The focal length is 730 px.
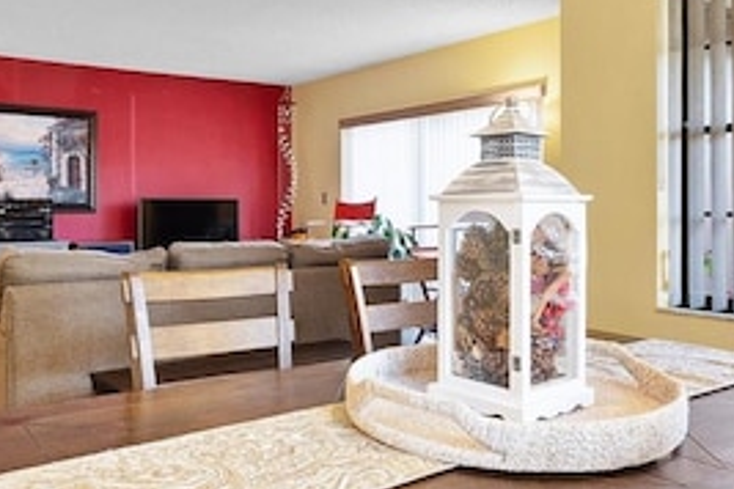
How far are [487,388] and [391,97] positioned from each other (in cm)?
533

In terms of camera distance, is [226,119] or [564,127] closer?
[564,127]

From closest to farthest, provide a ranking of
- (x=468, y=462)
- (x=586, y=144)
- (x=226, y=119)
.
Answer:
(x=468, y=462) < (x=586, y=144) < (x=226, y=119)

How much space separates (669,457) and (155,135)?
6268 millimetres

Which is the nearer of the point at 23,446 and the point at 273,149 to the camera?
the point at 23,446

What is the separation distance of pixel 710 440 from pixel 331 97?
6.12 m

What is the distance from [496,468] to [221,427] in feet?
1.48

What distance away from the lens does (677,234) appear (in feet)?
8.79

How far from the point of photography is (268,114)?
7.48 metres

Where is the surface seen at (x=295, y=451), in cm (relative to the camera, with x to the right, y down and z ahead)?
(-11, 30, 110)

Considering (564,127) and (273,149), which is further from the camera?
(273,149)

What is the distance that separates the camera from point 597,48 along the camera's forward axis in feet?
9.36

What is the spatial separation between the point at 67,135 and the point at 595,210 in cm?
487

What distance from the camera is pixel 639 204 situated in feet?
9.01

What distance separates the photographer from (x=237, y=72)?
673cm

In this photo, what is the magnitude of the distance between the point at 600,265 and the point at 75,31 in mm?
4046

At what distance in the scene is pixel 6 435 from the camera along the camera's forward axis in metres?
1.17

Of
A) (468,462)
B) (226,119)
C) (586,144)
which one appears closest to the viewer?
(468,462)

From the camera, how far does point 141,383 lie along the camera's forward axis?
4.98ft

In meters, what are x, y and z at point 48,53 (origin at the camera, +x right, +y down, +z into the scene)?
(-2.62, -1.57, 5.75)

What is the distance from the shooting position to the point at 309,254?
133 inches

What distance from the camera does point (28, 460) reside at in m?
1.06

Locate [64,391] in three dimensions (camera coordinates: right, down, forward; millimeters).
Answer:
(-1203, 574, 2878)
